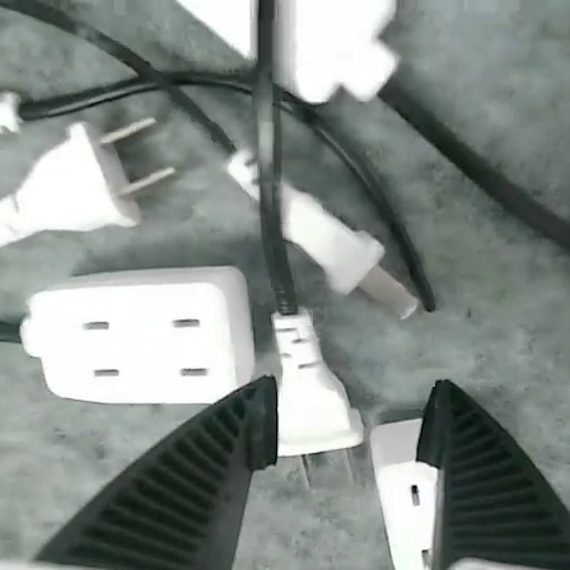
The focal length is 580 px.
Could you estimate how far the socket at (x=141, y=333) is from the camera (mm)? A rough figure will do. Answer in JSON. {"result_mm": 142}
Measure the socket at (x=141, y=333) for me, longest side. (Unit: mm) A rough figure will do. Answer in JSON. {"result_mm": 57}
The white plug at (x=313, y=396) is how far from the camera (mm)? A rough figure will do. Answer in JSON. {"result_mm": 157}
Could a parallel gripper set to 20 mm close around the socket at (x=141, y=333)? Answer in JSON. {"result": false}
